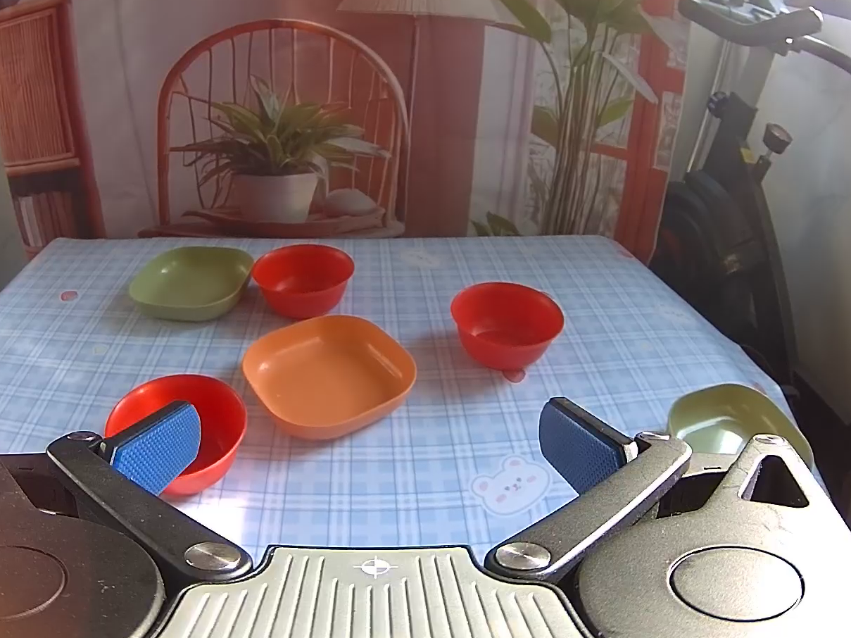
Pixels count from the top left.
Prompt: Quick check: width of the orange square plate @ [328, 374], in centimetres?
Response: Just about 14.1 centimetres.

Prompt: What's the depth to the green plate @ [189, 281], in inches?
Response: Estimated at 25.7 inches.

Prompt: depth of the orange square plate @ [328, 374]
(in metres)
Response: Its depth is about 0.504 metres.

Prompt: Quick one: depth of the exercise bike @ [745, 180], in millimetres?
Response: It's 759 millimetres away.

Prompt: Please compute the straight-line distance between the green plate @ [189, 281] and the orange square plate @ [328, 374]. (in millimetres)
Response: Best guess: 260 millimetres.

